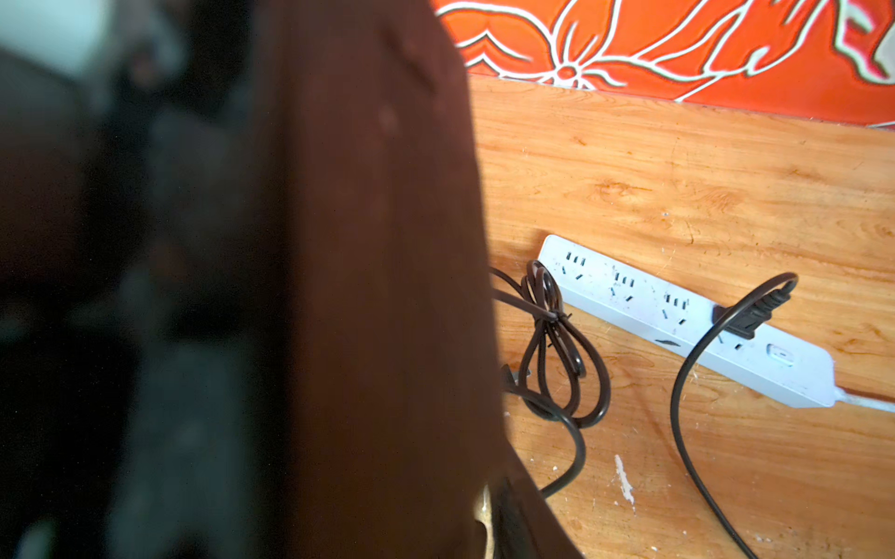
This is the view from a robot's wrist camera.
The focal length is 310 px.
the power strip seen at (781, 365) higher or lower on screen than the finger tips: higher
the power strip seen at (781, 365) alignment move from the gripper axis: right by 26.3cm, down by 8.0cm
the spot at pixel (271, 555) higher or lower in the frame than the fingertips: lower
